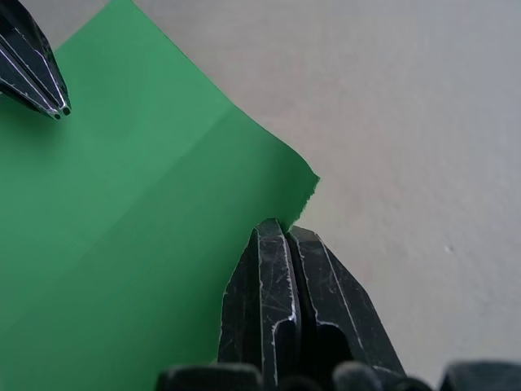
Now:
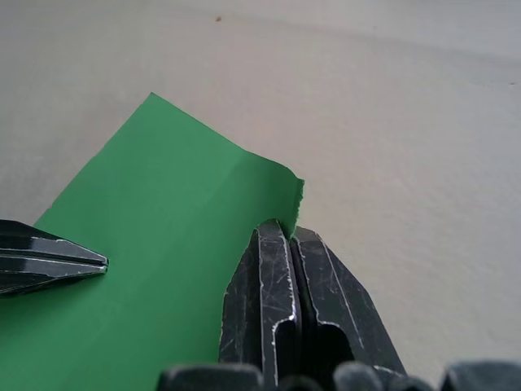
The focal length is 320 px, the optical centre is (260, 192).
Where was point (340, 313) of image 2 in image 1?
on the gripper
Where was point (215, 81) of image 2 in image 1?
out of view
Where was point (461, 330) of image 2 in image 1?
out of view
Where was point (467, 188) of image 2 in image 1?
out of view
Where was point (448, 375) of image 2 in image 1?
on the gripper
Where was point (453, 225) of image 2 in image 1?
out of view
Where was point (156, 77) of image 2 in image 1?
out of view
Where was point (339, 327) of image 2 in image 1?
on the gripper
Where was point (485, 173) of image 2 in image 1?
out of view
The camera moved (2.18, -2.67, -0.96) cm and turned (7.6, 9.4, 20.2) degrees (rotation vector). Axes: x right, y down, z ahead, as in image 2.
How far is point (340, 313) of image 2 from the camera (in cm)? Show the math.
Same point in image 1: it moves with the camera, so can't triangulate
Depth ≈ 6.0 cm
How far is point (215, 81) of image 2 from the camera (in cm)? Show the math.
Same point in image 1: out of view, so can't triangulate
Depth ≈ 17.1 cm
